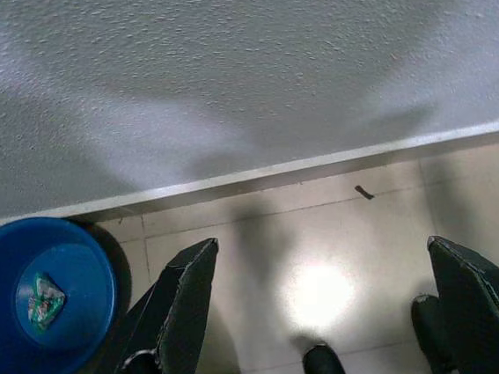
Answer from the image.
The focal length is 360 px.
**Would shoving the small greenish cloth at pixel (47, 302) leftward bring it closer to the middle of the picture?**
No.

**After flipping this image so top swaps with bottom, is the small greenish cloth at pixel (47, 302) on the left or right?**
Left.

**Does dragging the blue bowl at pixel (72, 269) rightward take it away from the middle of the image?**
No.

